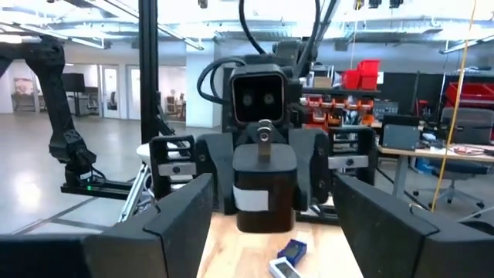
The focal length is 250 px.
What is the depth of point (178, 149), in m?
0.216
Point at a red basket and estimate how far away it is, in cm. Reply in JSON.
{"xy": [352, 73], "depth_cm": 209.2}
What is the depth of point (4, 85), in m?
4.897
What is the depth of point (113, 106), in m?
5.282
